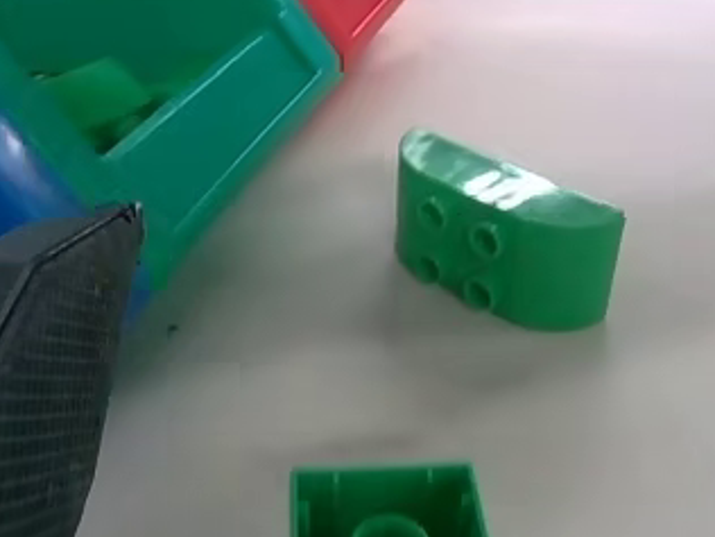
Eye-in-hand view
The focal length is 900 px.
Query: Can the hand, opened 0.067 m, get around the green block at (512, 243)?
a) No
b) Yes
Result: b) Yes
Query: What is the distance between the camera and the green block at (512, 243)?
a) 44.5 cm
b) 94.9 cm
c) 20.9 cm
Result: c) 20.9 cm
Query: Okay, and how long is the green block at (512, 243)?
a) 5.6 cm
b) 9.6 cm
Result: a) 5.6 cm
